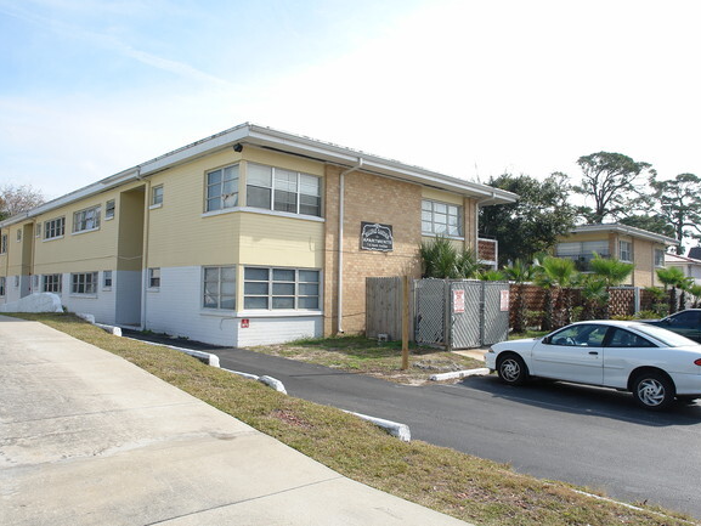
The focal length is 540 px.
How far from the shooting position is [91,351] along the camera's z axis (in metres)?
10.4

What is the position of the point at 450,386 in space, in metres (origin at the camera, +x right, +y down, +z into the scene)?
(1.96, 2.44, 10.66)

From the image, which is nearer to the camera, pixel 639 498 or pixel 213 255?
pixel 639 498

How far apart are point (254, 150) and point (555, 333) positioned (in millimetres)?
9568

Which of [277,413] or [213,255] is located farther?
[213,255]

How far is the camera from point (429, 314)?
15441mm

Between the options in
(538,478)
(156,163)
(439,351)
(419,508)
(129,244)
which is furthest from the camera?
(129,244)

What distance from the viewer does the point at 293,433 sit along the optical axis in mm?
6105

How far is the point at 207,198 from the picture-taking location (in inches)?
662

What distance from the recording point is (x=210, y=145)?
15843 millimetres

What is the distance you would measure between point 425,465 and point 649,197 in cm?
6551

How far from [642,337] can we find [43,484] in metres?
9.00

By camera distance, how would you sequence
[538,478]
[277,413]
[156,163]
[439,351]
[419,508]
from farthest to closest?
[156,163]
[439,351]
[277,413]
[538,478]
[419,508]

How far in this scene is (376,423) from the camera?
6.66 meters

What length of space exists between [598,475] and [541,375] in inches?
192

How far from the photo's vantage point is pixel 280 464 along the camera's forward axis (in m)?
5.13

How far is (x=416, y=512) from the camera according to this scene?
4275 mm

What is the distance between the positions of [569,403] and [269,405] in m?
5.41

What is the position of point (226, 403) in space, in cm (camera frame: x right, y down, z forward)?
(-164, 186, 719)

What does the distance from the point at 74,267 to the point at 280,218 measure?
1446 cm

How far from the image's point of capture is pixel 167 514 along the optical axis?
3988mm

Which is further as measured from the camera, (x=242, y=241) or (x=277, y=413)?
(x=242, y=241)

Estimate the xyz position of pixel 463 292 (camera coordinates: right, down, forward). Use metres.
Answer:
(3.12, 0.80, 14.98)
